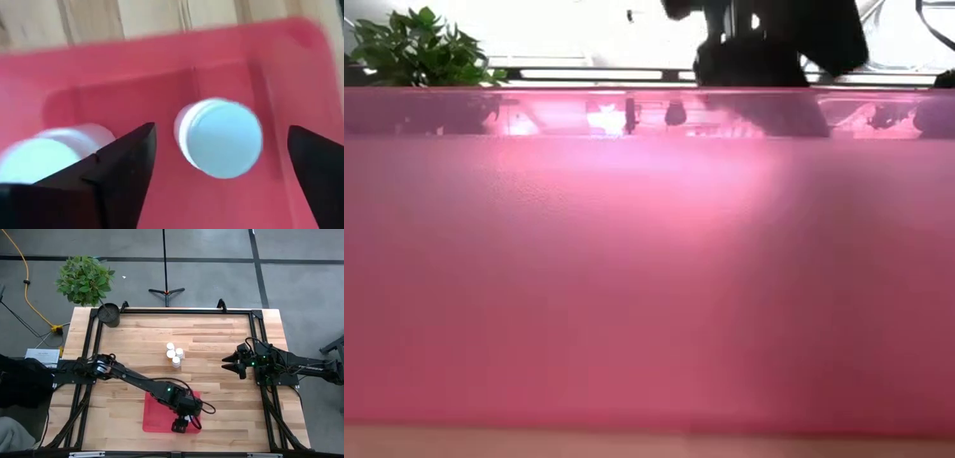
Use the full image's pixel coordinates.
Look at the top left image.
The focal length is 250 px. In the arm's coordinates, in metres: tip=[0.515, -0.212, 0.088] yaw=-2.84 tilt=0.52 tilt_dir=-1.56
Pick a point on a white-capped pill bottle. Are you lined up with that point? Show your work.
White-capped pill bottle: pixel (219, 136)
Where the gripper would land: (224, 137)
Gap right in the image ≈ -0.002 m
Gap up in the image ≈ 0.001 m
Image right, in the arm's axes = (cos(yaw), sin(yaw)) = (cos(-2.84), sin(-2.84)) = (-0.955, -0.297)
Image up, in the arm's axes = (-sin(yaw), cos(yaw)) = (0.297, -0.955)
Move = gap right * image right + gap up * image up = -0.002 * (-0.955, -0.297) + 0.001 * (0.297, -0.955) = (0.002, 0.000) m
Goal = tip + move = (0.515, -0.212) + (0.002, 0.000) = (0.517, -0.212) m
Distance to move = sqrt(0.002^2 + 0.000^2) = 0.002 m
Lined up (within 0.02 m)? 0.002 < 0.02, so yes
